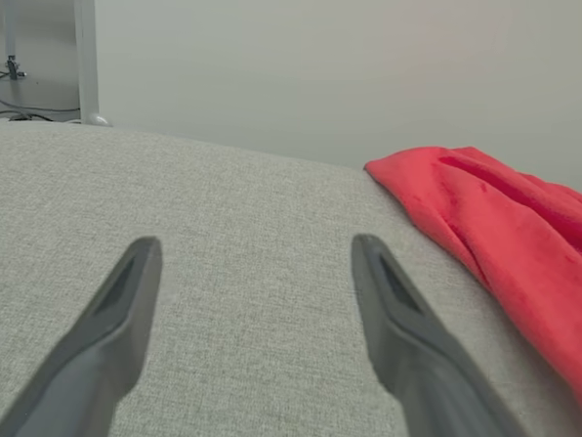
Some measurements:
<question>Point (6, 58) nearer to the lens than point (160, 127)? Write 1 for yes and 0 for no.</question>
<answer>0</answer>
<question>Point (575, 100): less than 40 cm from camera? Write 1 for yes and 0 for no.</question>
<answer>0</answer>
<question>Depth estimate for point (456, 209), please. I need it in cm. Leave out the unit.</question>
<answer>34.5</answer>
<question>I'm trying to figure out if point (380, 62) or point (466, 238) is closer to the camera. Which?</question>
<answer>point (466, 238)</answer>
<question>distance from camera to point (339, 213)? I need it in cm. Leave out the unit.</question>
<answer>33.9</answer>
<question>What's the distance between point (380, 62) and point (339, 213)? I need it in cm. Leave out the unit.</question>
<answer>29.6</answer>
